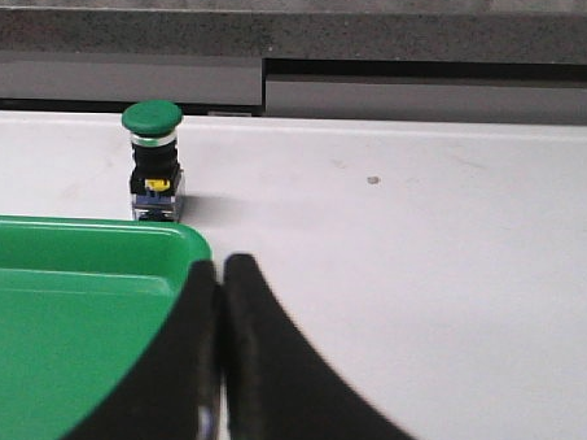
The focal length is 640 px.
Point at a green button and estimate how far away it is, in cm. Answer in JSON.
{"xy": [156, 117], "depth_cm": 39.2}
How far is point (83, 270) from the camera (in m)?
0.380
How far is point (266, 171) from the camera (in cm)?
47.5
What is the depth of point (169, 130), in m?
0.391
